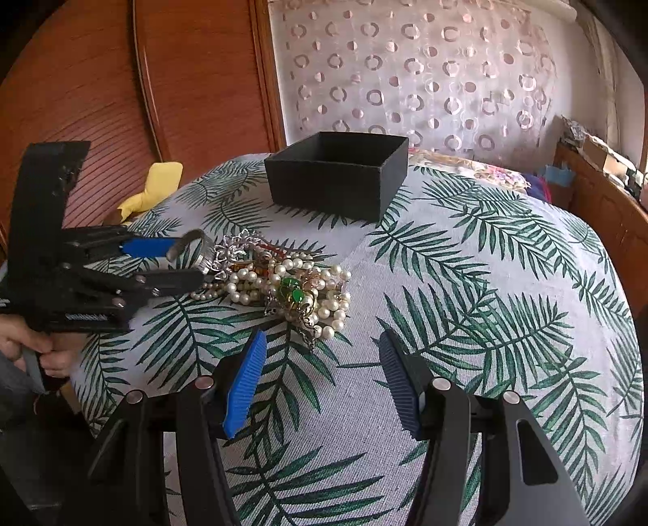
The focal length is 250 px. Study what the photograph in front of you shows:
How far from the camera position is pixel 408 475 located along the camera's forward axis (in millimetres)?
84

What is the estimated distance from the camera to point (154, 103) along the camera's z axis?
59.5 cm

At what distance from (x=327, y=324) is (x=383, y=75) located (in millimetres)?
2129

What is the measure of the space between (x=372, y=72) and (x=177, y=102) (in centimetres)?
156.6

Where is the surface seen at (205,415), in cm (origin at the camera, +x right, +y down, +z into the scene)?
(-3.5, 4.2, 5.9)

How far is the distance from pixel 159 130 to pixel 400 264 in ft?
3.20

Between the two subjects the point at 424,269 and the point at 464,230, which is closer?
the point at 424,269

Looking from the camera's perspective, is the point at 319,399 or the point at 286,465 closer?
the point at 286,465

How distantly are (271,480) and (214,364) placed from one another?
7.9cm

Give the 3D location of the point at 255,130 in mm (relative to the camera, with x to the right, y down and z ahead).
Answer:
(-365, -773, 1160)

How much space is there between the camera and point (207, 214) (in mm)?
288

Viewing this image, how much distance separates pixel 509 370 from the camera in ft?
0.36

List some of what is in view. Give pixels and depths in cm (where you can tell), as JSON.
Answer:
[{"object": "palm-leaf tablecloth", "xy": [465, 304], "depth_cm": 15.2}, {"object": "bangle", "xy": [194, 249]}]

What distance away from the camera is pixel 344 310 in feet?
0.52

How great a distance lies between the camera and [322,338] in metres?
0.15

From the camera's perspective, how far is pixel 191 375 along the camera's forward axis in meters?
0.13

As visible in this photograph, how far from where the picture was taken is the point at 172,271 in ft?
0.47

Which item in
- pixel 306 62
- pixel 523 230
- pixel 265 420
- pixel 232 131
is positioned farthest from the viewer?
pixel 306 62
